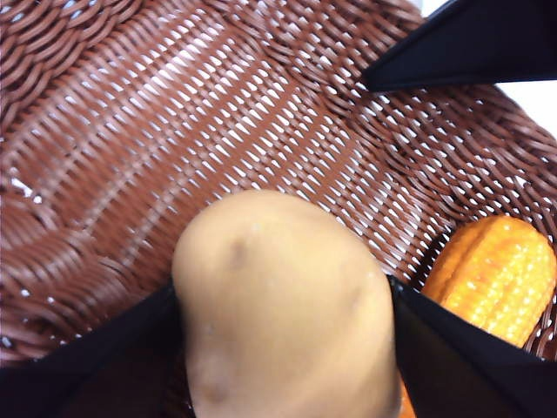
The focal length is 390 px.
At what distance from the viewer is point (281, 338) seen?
95 mm

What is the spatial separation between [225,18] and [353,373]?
0.588ft

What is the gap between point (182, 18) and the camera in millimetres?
195

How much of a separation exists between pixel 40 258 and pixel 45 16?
102 mm

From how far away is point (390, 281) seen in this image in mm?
123

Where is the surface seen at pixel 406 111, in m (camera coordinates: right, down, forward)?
(0.064, -0.052, 0.207)

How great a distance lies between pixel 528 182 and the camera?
0.198 m

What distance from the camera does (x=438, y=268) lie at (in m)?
0.190

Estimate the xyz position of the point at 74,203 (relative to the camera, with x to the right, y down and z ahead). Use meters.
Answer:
(-0.096, -0.003, 0.180)

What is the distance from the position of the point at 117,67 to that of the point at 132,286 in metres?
0.102

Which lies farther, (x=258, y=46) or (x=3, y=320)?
(x=258, y=46)

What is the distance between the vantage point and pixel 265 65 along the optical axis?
8.17 inches

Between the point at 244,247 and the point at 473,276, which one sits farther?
the point at 473,276

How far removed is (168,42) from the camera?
19.1cm

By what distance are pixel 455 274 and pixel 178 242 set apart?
12.8cm

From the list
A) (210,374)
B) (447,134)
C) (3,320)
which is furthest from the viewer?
(447,134)

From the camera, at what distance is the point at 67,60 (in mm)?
183

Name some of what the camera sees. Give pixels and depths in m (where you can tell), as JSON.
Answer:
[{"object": "potato", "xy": [279, 347], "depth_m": 0.094}, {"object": "ridged orange corn", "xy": [496, 273], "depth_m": 0.178}, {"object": "basket floor", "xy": [174, 112]}]
